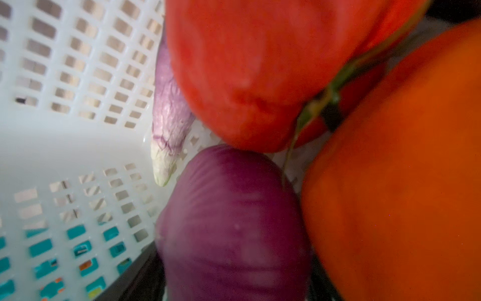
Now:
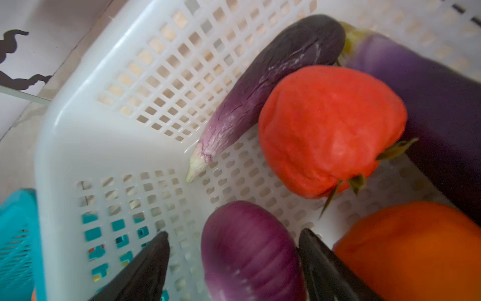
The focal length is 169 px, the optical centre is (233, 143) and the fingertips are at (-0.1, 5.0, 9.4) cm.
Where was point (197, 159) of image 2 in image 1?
[151, 146]
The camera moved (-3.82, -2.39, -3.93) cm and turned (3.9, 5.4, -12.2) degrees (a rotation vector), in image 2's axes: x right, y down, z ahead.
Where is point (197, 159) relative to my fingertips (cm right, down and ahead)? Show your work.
In image 1: (151, 146)
Lens distortion: small
Without the rotation = (151, 146) rotated by (-3.9, -5.4, 12.2) degrees = (130, 138)
Disparity in x = 130 - 197 = -67 px
Pixels from centre = 130 - 233 = -103 px
Depth = (focal length · move right - pixels from centre · move ahead) / disparity = (169 · (-3.82) - (-103) · (-3.93)) / (-67) = (-645.58 - 404.79) / (-67) = -1050.37 / (-67) = 15.7 cm
Right of the camera = (x - centre x) · depth / focal length = (197 - 233) · 15.7 / 169 = -3.3 cm
Down from the camera = (y - centre y) · depth / focal length = (159 - 143) · 15.7 / 169 = 1.5 cm
From the fingertips = (right, down, depth) - fingertips = (-3.3, 1.5, 15.7) - (-0.1, 5.0, 9.4) = (-3.2, -3.5, 6.3) cm
Between the fingers? no
